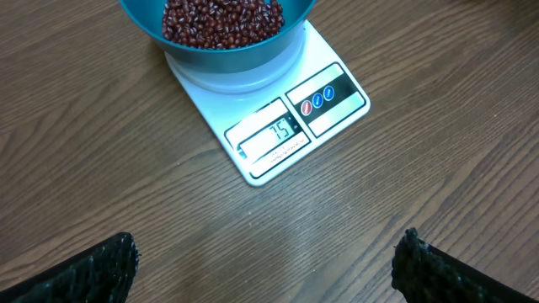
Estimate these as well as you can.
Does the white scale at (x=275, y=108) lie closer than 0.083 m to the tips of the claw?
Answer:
no
